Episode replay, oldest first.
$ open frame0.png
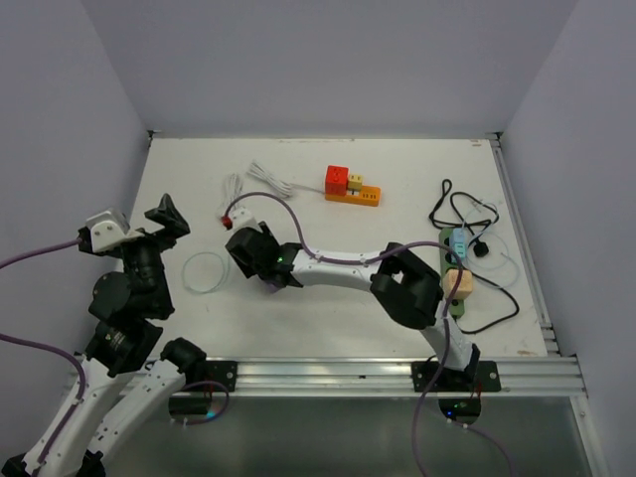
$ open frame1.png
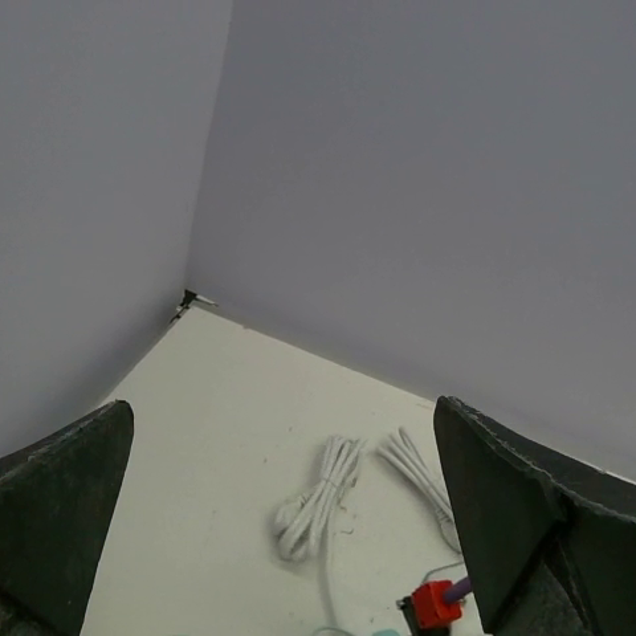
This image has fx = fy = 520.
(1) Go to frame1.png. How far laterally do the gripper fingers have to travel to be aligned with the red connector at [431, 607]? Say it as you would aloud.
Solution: right by seven centimetres
